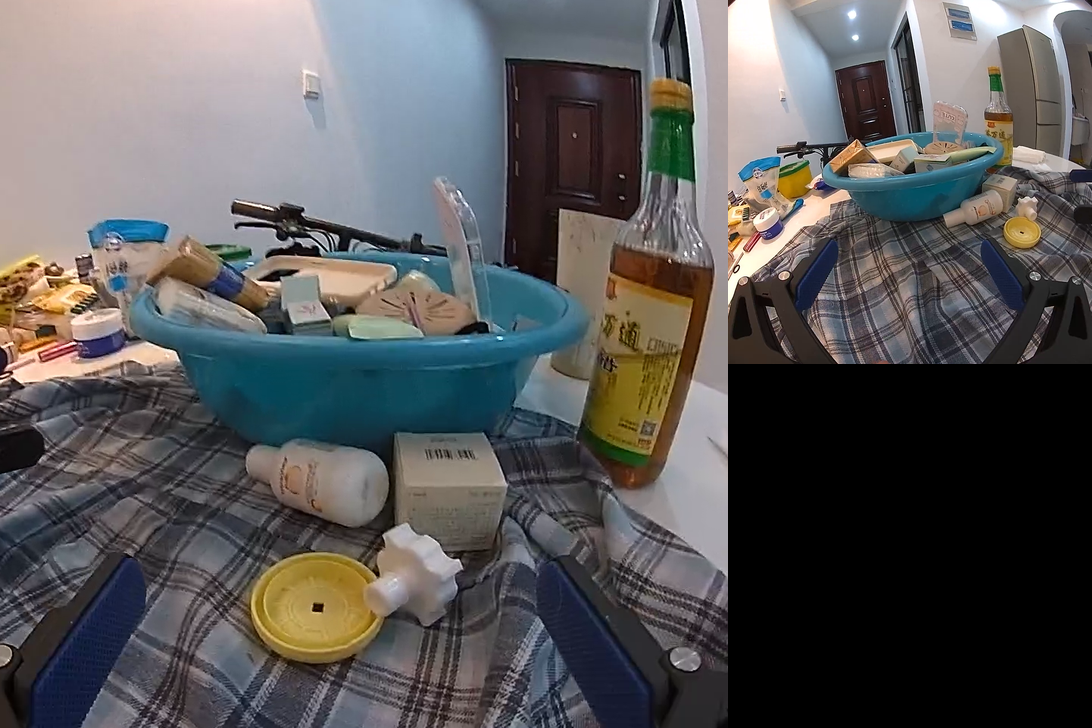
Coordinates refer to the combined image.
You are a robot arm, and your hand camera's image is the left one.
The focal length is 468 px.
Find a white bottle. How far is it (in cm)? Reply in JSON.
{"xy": [321, 482], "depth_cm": 23.1}
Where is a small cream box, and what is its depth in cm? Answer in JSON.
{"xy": [450, 490], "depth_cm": 21.2}
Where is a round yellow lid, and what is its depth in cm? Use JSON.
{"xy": [317, 618], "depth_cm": 19.1}
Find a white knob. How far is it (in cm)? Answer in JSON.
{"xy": [416, 572], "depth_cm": 18.1}
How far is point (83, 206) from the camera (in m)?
0.799
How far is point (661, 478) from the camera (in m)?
0.278
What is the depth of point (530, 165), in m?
3.279
